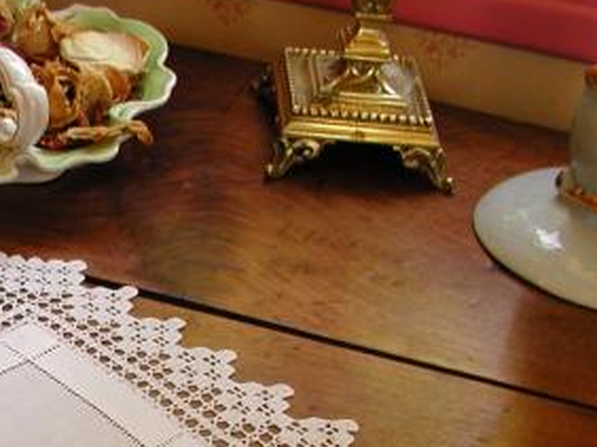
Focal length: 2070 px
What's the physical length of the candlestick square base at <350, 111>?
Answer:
0.101 m
